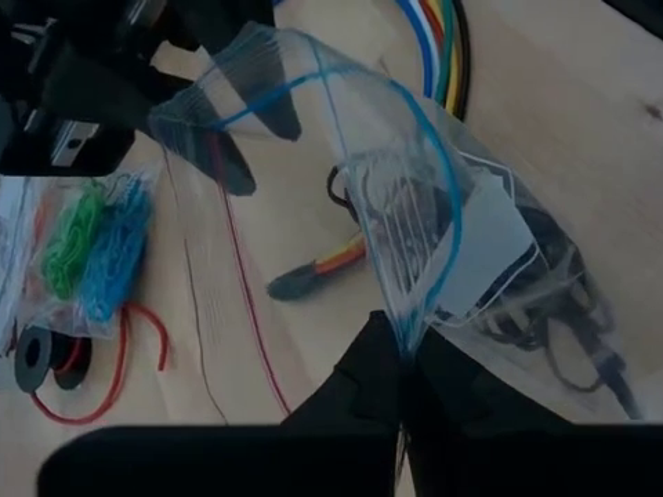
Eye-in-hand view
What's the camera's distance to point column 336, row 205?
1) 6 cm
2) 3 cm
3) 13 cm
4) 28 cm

4) 28 cm

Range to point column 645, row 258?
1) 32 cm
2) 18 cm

2) 18 cm

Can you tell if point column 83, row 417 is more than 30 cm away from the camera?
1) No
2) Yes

2) Yes

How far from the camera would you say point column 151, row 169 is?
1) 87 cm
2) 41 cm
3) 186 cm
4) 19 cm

2) 41 cm

